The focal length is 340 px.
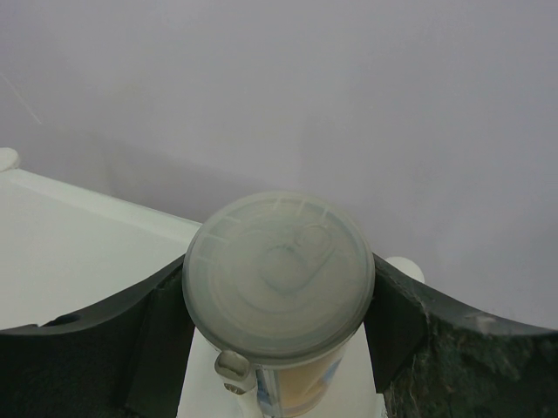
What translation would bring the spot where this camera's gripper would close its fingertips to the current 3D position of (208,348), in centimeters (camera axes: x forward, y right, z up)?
(8.5, -5.0, -7.5)

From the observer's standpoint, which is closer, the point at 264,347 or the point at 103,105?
the point at 264,347

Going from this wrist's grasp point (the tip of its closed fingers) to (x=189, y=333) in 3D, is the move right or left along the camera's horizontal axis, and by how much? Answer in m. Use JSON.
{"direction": "left", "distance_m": 0.032}

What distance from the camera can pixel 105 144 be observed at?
0.482 metres

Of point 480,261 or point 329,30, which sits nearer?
point 329,30

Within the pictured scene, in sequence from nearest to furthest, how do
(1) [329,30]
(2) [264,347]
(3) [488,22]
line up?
(2) [264,347]
(3) [488,22]
(1) [329,30]

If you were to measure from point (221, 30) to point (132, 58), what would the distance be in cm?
11.6

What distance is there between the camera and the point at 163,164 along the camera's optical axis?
0.467 meters

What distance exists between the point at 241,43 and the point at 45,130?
392 mm

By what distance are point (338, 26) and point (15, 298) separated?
319mm

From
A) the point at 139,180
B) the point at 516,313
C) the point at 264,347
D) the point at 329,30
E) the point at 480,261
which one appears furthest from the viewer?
the point at 139,180

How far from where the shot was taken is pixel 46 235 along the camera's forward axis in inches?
11.42

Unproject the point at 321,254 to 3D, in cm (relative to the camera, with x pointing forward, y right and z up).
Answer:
(11.5, 1.3, -1.4)

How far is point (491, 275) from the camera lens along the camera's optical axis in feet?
1.336

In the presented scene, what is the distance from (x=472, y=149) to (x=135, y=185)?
469 mm

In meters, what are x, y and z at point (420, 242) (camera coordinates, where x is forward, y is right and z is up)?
(0.407, 0.166, -0.035)

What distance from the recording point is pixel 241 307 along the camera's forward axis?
0.106m

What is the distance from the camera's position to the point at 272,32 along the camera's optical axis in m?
0.276

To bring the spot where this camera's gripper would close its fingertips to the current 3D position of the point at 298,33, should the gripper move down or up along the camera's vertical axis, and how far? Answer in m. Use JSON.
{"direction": "up", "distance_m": 0.161}

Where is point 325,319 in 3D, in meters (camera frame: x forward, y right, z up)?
(0.104, 0.013, -0.033)

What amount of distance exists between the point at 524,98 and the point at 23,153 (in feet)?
2.388

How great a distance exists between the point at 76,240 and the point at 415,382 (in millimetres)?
292

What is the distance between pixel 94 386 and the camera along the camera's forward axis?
63mm

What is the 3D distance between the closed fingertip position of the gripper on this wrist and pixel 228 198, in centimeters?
33.5

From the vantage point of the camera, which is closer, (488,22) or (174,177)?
(488,22)

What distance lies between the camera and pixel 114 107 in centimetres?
41.4

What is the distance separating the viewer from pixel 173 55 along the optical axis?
32.6 centimetres
